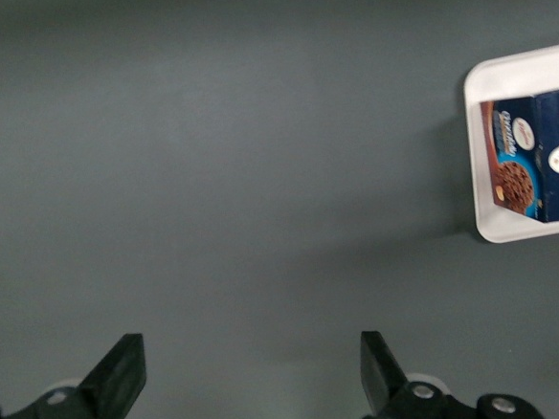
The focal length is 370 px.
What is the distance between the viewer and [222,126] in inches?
19.34

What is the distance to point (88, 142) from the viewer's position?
0.499 meters

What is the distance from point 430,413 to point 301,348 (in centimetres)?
50.2

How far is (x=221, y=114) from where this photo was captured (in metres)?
0.489

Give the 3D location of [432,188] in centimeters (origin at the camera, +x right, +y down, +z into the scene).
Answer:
(20.7, -2.8, 50.5)

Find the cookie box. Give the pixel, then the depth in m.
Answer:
[533, 165], 0.392 m

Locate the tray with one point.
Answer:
[503, 74]

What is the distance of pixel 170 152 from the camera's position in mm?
497

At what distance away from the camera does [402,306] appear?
0.550 meters

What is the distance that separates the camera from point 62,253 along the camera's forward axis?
1.754 ft

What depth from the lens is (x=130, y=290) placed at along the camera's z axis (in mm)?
549

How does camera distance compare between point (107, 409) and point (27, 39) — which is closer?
point (107, 409)

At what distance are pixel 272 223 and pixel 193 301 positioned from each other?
172mm

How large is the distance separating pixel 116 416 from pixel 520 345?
0.615 meters

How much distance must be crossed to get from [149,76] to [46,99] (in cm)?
14.5

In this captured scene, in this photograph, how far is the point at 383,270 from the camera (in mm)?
539

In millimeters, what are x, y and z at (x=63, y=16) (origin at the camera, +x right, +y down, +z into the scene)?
(-276, -246, 472)

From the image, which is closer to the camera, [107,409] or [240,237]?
[107,409]
